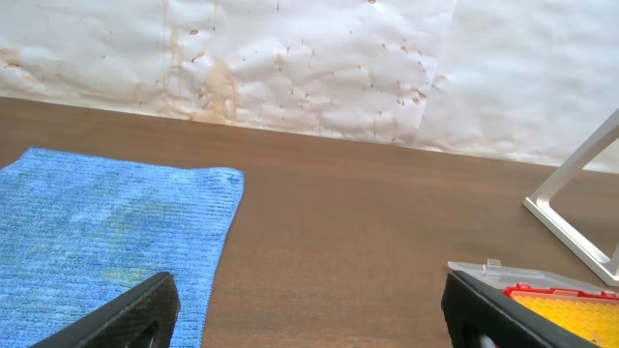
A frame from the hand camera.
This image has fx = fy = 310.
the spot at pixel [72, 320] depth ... 242 mm
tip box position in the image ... [566, 304]
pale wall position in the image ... [319, 57]
